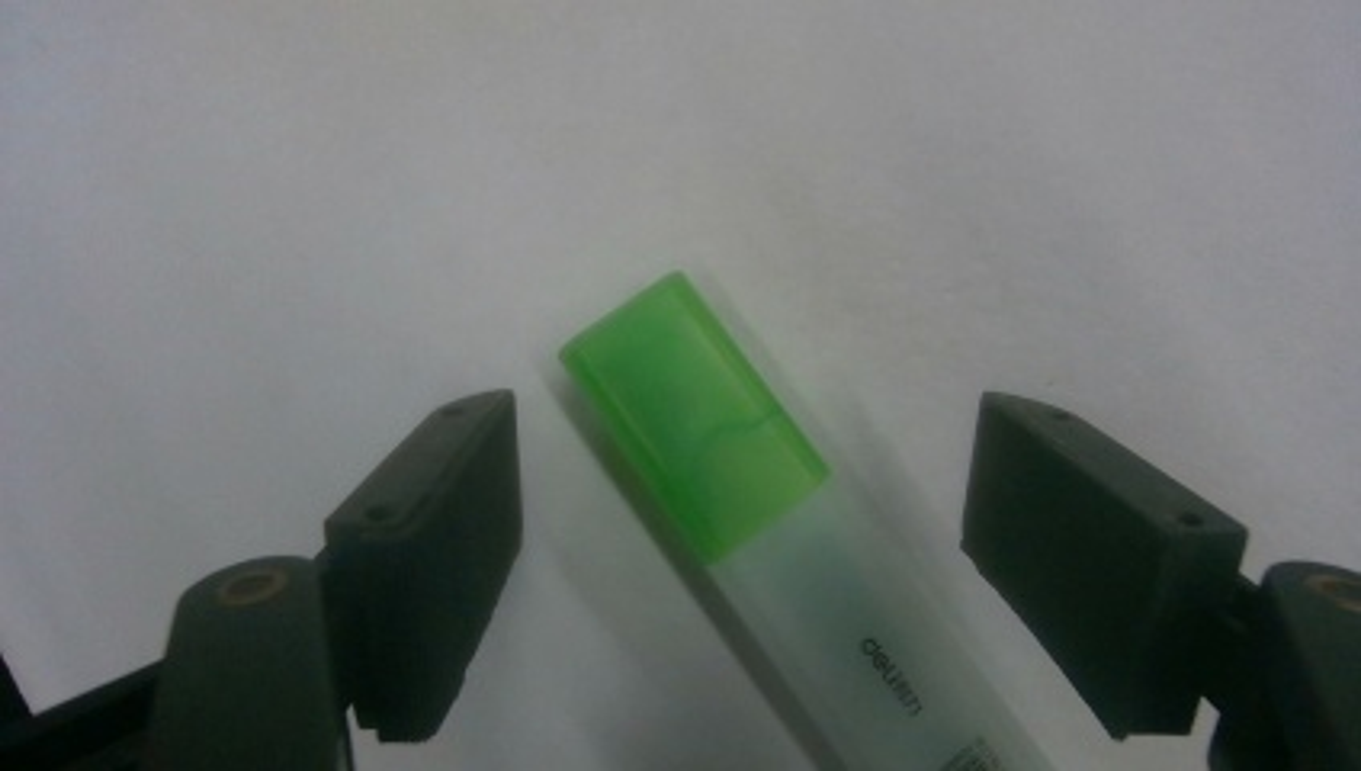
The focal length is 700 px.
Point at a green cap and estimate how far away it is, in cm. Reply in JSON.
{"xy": [720, 454], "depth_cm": 10.4}
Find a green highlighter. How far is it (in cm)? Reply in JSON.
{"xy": [823, 592], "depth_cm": 10.2}
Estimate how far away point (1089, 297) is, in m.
0.13
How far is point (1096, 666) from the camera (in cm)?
7.1
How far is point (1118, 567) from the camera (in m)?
0.07
